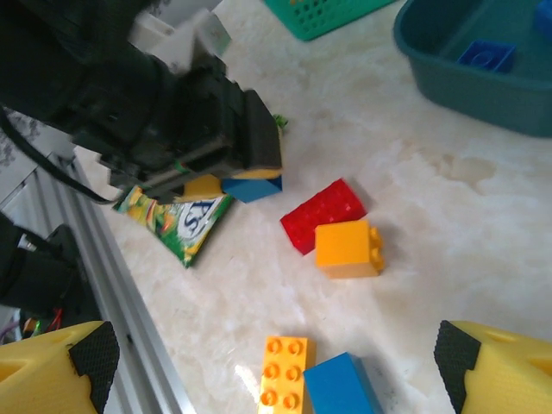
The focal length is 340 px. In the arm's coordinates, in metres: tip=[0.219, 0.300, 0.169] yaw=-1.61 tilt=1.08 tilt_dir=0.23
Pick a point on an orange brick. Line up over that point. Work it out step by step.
Orange brick: pixel (288, 355)
Spot straight below the gripper: (388, 386)
Offset right in the image ≈ -0.060 m
Offset up in the image ≈ 0.021 m
Image right, in the arm's axes = (cos(yaw), sin(yaw)) = (cos(-1.61), sin(-1.61)) = (-0.039, -0.999)
Image up, in the arm's axes = (-sin(yaw), cos(yaw)) = (0.999, -0.039)
Move = offset right × image right + offset up × image up = -0.060 × (-0.039, -0.999) + 0.021 × (0.999, -0.039) = (0.023, 0.059) m
New position = tip + move = (0.219, 0.300) + (0.023, 0.059) = (0.242, 0.359) m
Distance to move = √(0.023² + 0.059²) = 0.063 m
Lined up before moving (within 0.02 m)? 0.063 ≥ 0.02, so no
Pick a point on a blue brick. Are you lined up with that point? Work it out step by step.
Blue brick: pixel (338, 383)
Spot straight below the gripper: (388, 386)
Offset right in the image ≈ -0.023 m
Offset up in the image ≈ 0.001 m
Image right, in the arm's axes = (cos(yaw), sin(yaw)) = (cos(-1.61), sin(-1.61)) = (-0.039, -0.999)
Image up, in the arm's axes = (-sin(yaw), cos(yaw)) = (0.999, -0.039)
Move = offset right × image right + offset up × image up = -0.023 × (-0.039, -0.999) + 0.001 × (0.999, -0.039) = (0.002, 0.023) m
New position = tip + move = (0.219, 0.300) + (0.002, 0.023) = (0.221, 0.323) m
Distance to move = √(0.002² + 0.023²) = 0.023 m
Lined up (within 0.02 m)? 0.023 ≥ 0.02, so no
